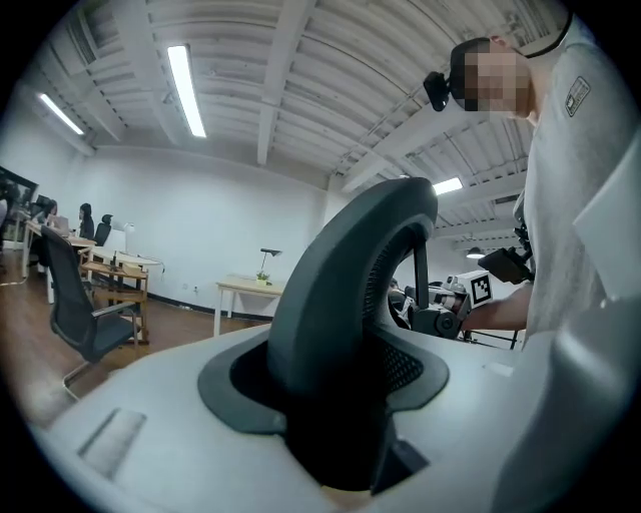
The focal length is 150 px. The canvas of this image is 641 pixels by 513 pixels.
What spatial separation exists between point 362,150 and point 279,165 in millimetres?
1446

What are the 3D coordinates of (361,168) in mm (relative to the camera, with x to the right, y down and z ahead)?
(622, -1310, 2195)

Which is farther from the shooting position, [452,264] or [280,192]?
[452,264]

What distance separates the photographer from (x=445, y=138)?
1359 millimetres

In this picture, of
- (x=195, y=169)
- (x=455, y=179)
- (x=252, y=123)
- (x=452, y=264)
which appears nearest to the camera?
(x=455, y=179)

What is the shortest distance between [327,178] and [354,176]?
0.679 metres

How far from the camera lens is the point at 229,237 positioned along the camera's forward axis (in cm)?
223.8

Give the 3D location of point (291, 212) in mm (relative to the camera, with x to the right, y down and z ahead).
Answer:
(-545, -688, 2656)

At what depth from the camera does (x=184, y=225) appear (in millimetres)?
1936

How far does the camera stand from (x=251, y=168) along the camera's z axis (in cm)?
233.3

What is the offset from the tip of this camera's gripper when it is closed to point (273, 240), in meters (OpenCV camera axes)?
(-0.838, -0.223, 2.416)

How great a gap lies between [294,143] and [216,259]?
7.442 ft

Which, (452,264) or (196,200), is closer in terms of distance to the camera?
(196,200)

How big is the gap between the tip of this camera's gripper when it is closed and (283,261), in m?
2.570

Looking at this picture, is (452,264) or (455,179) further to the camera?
(452,264)

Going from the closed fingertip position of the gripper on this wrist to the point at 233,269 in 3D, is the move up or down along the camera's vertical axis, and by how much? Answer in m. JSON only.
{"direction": "down", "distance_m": 0.246}

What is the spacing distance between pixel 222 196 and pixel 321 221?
1806 mm

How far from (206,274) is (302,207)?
2019mm

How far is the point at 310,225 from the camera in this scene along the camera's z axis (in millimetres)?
2794

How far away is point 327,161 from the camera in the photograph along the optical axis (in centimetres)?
250.4

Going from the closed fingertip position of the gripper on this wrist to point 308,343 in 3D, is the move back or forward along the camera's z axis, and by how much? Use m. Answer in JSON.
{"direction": "back", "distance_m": 0.043}

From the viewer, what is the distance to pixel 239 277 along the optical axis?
2.011m

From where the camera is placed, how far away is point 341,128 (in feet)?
5.711

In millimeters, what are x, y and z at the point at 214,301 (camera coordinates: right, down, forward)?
(-1750, 824, 2093)

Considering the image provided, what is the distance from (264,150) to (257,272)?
1954mm

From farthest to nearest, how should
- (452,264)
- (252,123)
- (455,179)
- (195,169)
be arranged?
1. (452,264)
2. (195,169)
3. (252,123)
4. (455,179)

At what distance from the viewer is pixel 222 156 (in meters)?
2.061
